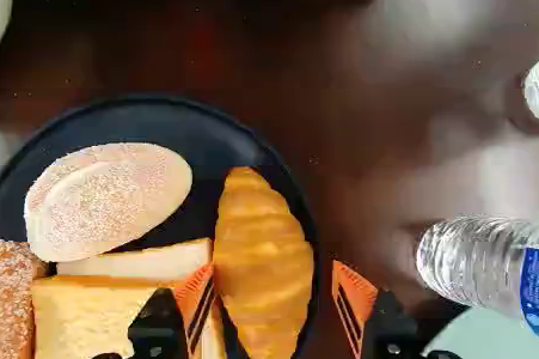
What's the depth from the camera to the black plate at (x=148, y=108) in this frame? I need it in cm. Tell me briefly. The black plate at (x=148, y=108) sits about 21.2 centimeters away.
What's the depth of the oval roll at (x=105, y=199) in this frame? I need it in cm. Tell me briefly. The oval roll at (x=105, y=199) sits about 16.8 centimeters away.
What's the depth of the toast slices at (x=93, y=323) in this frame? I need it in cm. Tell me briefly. The toast slices at (x=93, y=323) sit about 18.0 centimeters away.
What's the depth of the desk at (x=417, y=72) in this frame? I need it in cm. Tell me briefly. The desk at (x=417, y=72) sits about 22.8 centimeters away.
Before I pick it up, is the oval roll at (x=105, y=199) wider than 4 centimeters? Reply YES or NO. YES
